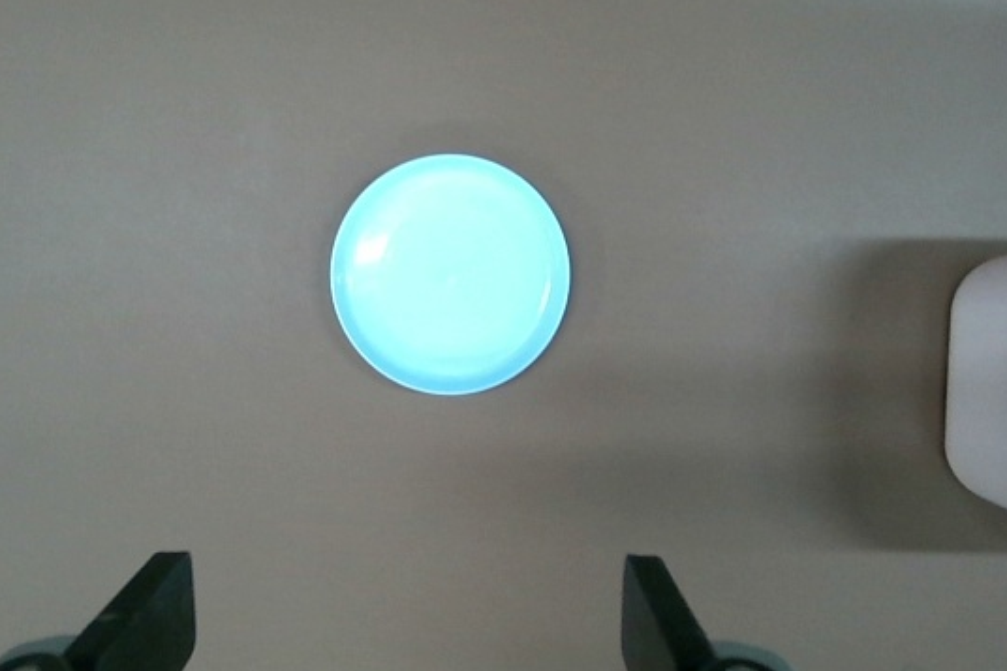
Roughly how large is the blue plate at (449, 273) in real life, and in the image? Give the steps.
Real size: about 18.7 cm
Opposite edges: (329, 275), (570, 275)
Size in pixels = 570 - 329 = 241 px
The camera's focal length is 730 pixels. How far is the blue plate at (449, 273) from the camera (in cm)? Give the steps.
Depth = focal length * real size / size in pixels = 730 * 18.7 / 241 = 56.6 cm
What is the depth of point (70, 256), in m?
0.577
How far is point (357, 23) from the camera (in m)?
0.574
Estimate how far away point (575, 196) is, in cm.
58.2
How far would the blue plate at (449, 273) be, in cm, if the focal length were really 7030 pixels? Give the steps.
Depth = focal length * real size / size in pixels = 7030 * 18.7 / 241 = 545.5 cm
